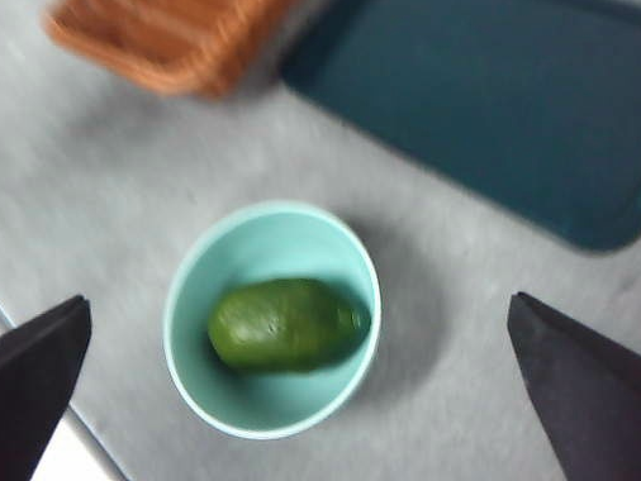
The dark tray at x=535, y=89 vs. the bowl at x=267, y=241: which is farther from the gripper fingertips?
dark tray
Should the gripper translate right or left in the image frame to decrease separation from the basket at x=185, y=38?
left
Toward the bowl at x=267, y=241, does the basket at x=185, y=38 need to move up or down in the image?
down
